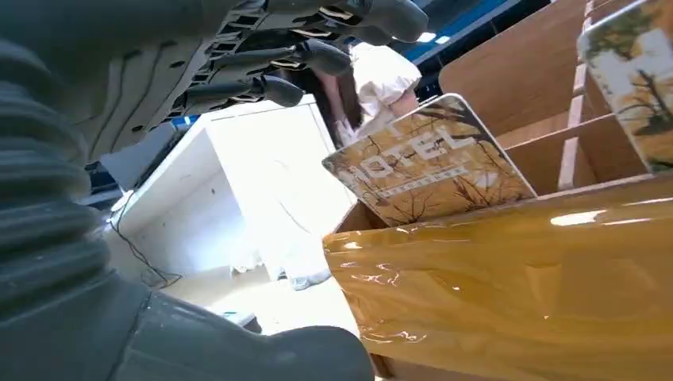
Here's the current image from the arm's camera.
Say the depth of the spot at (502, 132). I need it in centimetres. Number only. 21.7
